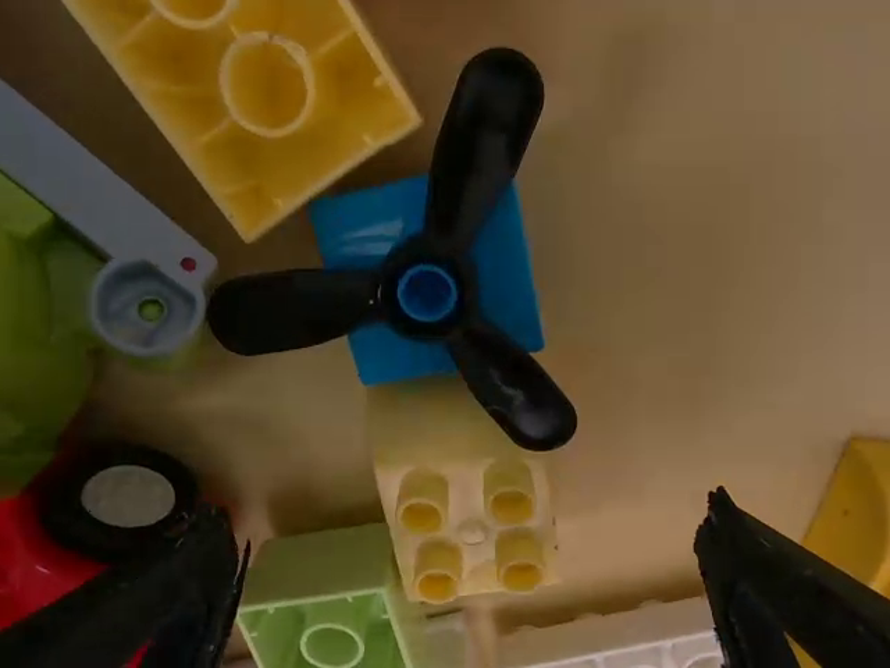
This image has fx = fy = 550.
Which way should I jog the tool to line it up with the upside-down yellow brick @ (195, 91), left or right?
left
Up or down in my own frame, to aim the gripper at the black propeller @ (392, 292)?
up
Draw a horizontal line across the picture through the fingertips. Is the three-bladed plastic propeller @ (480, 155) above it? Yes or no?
yes
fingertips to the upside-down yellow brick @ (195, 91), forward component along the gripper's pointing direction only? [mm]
19 mm
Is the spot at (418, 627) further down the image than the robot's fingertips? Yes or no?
yes
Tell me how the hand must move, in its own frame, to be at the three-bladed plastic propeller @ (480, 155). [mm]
right 3 mm, up 62 mm and forward 12 mm
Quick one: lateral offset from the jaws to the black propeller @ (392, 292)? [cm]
left 1.0 cm
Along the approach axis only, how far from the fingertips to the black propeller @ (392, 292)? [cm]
0.8 cm
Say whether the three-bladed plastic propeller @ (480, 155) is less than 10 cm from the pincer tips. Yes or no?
yes
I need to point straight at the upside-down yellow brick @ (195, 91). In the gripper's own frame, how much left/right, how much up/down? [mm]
left 40 mm and up 71 mm
